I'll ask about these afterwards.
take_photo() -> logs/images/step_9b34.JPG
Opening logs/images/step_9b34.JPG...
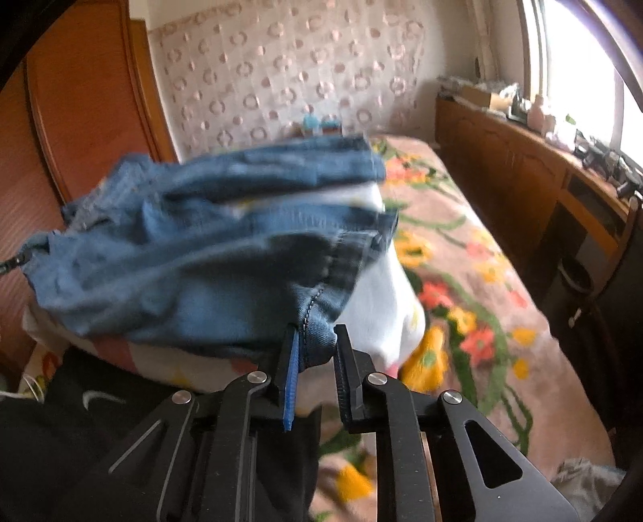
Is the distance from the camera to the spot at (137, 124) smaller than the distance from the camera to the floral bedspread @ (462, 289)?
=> Nope.
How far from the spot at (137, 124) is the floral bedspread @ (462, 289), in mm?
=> Roughly 1640mm.
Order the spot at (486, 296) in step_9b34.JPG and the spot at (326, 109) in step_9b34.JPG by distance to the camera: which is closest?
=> The spot at (486, 296) in step_9b34.JPG.
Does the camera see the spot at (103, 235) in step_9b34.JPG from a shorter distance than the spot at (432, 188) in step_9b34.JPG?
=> Yep.
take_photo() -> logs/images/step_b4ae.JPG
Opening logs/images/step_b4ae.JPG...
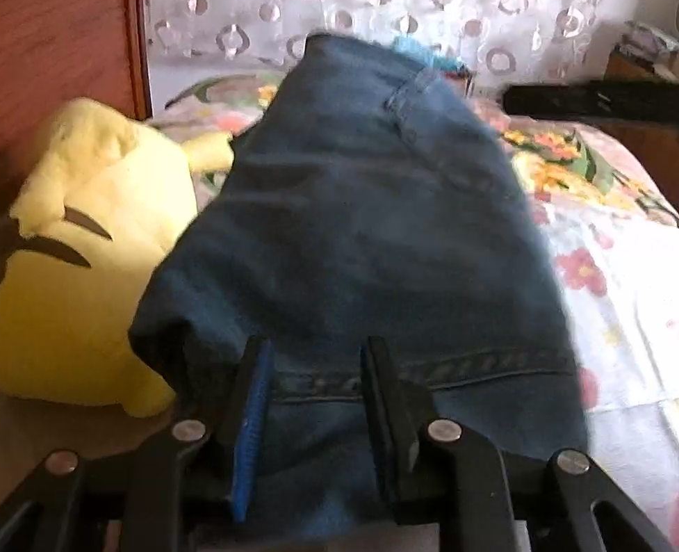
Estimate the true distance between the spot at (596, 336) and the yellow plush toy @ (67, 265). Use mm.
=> Roughly 430mm.
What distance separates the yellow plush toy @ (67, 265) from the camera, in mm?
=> Roughly 325mm.
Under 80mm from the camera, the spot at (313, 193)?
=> Nope.
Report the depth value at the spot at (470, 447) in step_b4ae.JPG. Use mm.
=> Roughly 76mm.
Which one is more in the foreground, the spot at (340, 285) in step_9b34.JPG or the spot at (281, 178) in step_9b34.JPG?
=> The spot at (340, 285) in step_9b34.JPG.
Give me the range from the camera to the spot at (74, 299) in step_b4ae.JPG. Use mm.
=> Roughly 319mm.
